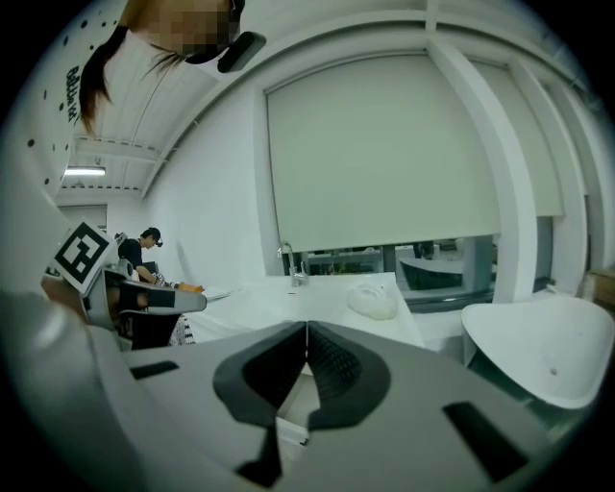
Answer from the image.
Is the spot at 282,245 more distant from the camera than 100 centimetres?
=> No.
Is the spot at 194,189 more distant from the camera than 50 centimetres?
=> Yes.
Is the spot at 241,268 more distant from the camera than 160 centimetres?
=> No.
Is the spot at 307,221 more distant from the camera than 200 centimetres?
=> No.
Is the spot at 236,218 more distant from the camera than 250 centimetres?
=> No.
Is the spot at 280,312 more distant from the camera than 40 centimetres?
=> Yes.
